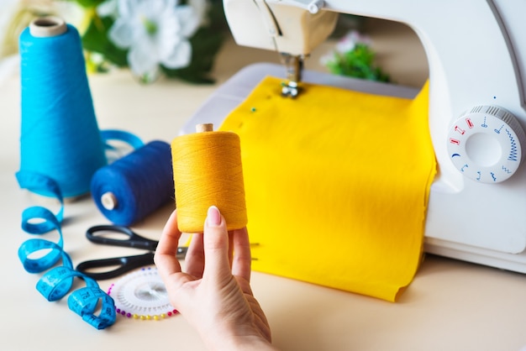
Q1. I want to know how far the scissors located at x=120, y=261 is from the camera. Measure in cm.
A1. 103 cm

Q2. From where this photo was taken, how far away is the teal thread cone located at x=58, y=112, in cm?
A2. 109 cm

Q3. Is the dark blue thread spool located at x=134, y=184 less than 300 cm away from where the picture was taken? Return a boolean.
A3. True

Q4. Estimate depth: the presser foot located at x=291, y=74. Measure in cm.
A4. 109 cm

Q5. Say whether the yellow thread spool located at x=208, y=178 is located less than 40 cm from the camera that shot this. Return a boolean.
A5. False

